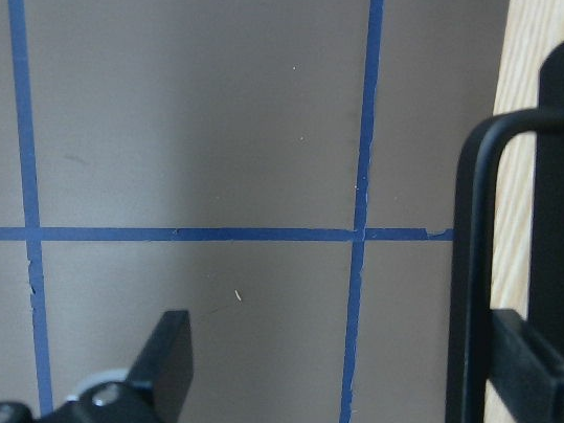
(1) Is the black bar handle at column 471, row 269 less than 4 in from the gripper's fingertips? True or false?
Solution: true
